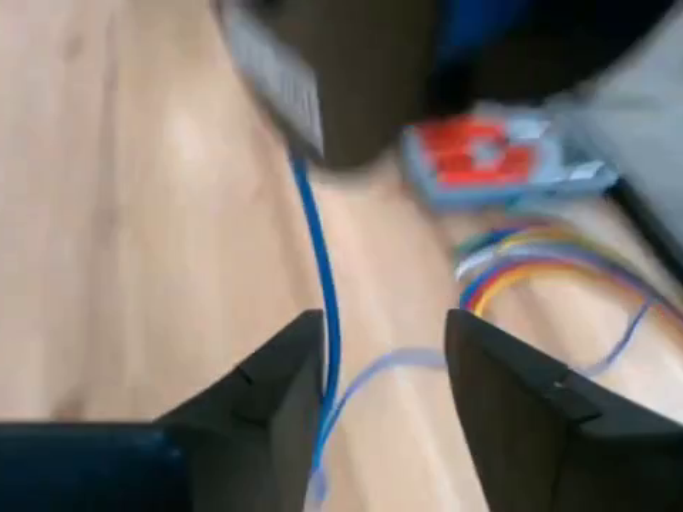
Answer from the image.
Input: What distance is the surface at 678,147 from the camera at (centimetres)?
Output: Around 230.4 centimetres
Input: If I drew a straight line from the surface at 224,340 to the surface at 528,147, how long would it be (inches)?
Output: Around 12.4 inches
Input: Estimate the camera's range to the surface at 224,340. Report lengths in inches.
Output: Around 9.9 inches
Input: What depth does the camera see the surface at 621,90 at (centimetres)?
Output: Around 251.6 centimetres
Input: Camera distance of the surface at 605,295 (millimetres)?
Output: Around 352 millimetres
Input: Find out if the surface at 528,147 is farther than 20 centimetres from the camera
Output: Yes
